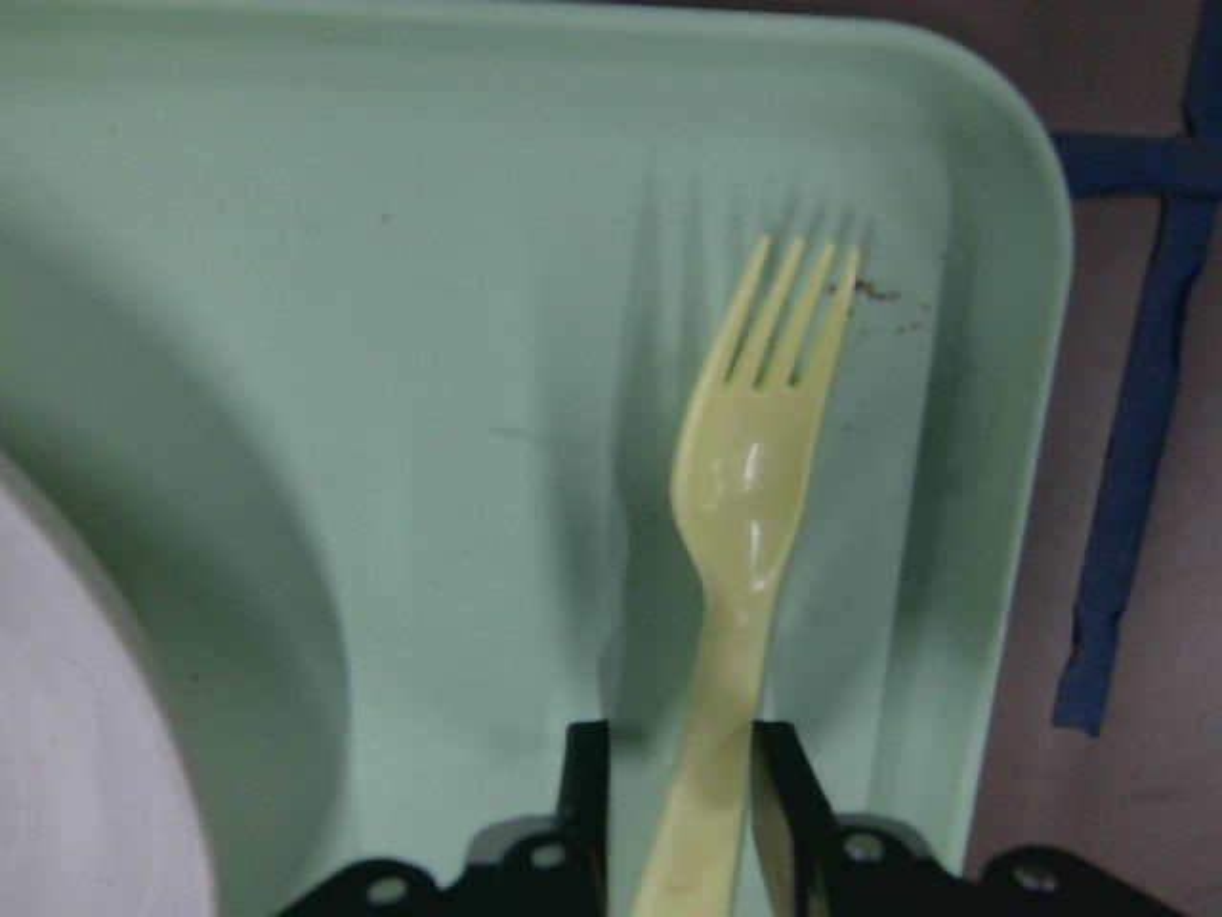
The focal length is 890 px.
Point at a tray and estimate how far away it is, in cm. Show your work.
Position in the image: (367, 277)
Edge pixels: (16, 458), (1033, 458)
Apparent span = 1033 - 16 = 1017 px
Physical span ≈ 16.8 cm
Depth = focal length × physical span / apparent span = 890 × 16.8 / 1017 = 14.7 cm
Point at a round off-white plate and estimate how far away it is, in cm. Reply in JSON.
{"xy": [104, 835], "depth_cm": 16.3}
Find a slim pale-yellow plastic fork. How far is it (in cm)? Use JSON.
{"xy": [745, 457], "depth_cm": 14.7}
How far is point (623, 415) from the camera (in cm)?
15.1
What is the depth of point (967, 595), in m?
0.157
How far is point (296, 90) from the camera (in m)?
0.134
